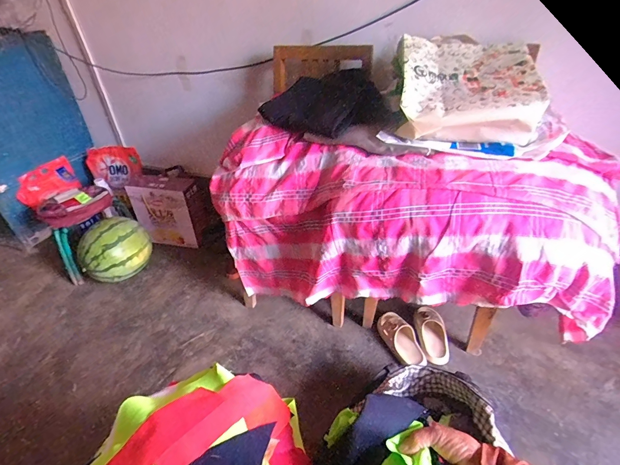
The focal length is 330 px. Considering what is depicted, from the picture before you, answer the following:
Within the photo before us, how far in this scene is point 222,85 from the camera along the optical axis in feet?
4.54

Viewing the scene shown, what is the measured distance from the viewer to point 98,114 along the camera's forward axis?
160.5 cm

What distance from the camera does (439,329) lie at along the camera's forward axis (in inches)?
44.10

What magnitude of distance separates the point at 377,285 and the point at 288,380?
16.86 inches

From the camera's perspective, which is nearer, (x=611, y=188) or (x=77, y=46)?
(x=611, y=188)

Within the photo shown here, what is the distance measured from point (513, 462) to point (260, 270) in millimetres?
832

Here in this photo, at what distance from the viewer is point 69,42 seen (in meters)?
1.41

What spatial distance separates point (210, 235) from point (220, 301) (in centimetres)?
34.4

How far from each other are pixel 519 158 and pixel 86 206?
1.55m

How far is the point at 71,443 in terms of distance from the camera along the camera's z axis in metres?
0.90

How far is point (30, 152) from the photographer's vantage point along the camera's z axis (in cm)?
146.0

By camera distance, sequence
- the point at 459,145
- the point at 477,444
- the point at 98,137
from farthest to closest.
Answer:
the point at 98,137
the point at 459,145
the point at 477,444

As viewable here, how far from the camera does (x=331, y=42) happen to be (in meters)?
1.10

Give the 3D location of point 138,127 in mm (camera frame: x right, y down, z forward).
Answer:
(-841, -513, 1633)

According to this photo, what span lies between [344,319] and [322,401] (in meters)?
0.29

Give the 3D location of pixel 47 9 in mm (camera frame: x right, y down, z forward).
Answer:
(-1056, -900, 1343)

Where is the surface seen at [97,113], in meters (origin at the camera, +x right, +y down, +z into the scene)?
(-1.021, -0.572, 1.605)

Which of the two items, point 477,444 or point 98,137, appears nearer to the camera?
point 477,444

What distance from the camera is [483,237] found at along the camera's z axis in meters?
0.73

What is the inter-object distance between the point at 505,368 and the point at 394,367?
41.7cm

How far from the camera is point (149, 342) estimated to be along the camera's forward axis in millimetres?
1143

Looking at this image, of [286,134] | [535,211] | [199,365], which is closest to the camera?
[535,211]

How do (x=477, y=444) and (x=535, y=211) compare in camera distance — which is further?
(x=535, y=211)
